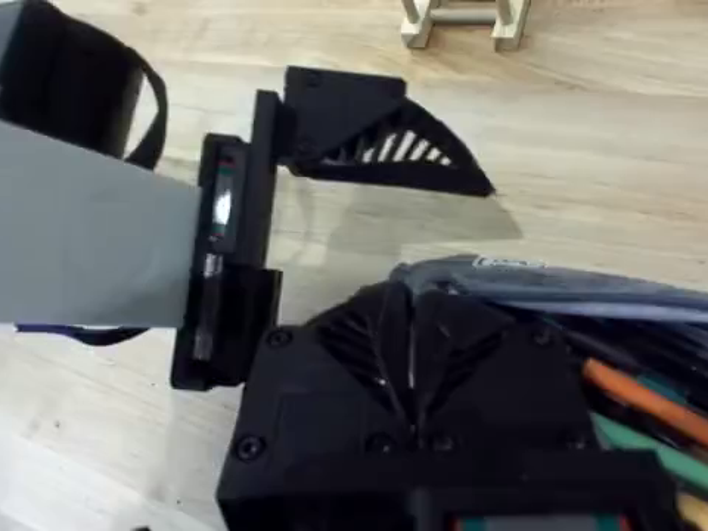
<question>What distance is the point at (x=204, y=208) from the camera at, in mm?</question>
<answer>217</answer>
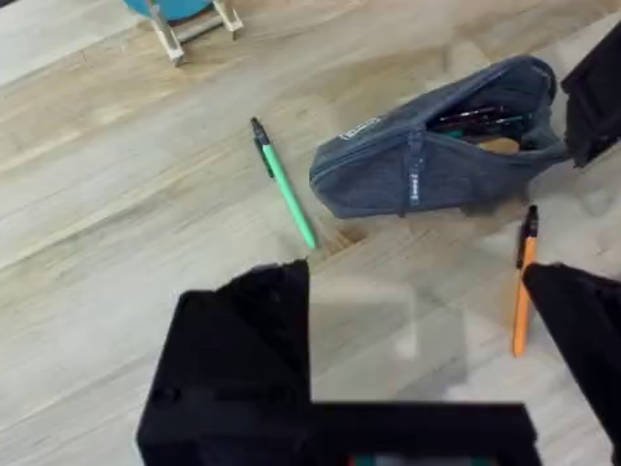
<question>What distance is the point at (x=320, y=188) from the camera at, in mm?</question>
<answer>426</answer>
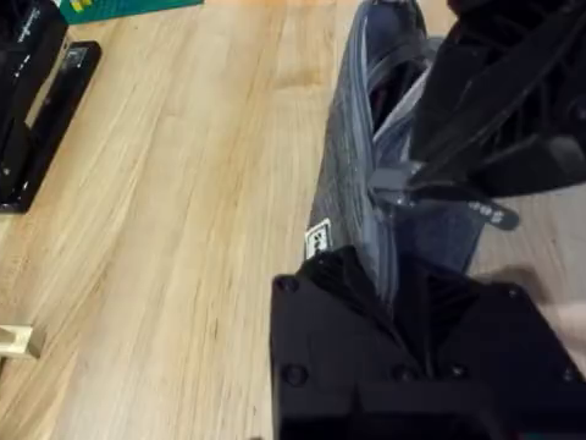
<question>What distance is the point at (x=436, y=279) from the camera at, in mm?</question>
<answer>163</answer>
